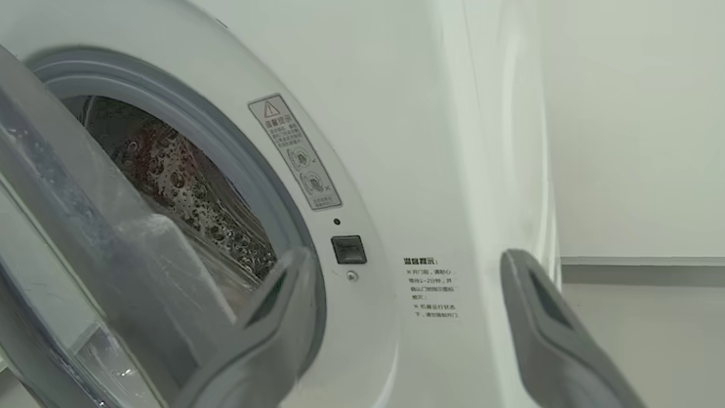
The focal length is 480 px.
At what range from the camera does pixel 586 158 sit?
2.531ft

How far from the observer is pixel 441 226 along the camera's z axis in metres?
0.253

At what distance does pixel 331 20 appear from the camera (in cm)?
23.4

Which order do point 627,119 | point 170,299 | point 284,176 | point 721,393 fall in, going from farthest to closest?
point 627,119
point 721,393
point 284,176
point 170,299

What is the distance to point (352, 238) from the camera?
0.292m

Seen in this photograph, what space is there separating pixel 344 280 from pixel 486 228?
0.336ft

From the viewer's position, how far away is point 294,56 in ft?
0.811

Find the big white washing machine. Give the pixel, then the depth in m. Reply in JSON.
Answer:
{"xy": [449, 114], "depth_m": 0.229}

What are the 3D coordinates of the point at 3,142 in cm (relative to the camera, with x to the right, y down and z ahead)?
(-11.9, -2.0, 16.5)

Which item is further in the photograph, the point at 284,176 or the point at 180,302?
the point at 284,176

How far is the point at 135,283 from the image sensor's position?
0.557ft

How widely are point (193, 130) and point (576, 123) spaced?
0.640 meters

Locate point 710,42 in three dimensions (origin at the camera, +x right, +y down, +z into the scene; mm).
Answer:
(488, -228, 657)

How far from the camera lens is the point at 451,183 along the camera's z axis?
0.794 feet

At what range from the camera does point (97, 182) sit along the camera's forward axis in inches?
6.93

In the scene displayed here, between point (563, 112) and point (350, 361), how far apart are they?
59.5 cm

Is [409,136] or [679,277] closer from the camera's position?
[409,136]
